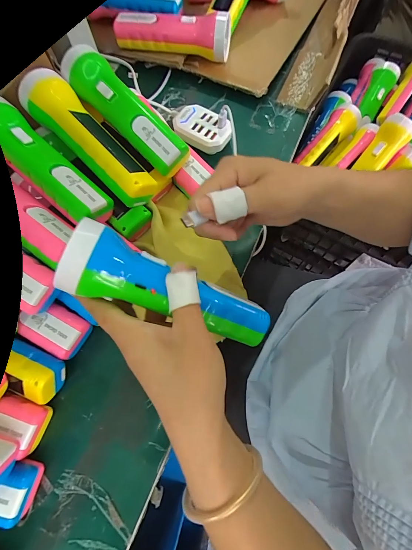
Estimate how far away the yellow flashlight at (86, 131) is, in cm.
28.9
